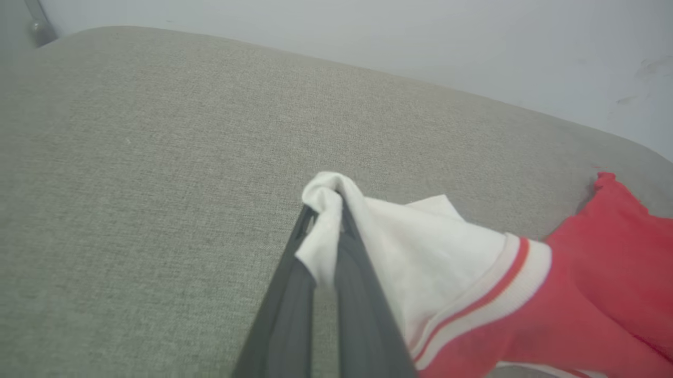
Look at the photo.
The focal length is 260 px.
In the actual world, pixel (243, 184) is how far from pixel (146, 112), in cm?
They're about 11.6 cm apart.

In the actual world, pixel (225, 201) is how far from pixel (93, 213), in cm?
They're about 7.6 cm apart.

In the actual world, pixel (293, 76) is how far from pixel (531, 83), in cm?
They're about 61.2 cm apart.

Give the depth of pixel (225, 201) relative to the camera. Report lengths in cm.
Close to 17.3 cm.

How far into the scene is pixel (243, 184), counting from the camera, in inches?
7.3 in.

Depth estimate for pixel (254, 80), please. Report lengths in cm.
Pixel (254, 80) sits about 28.5 cm away.

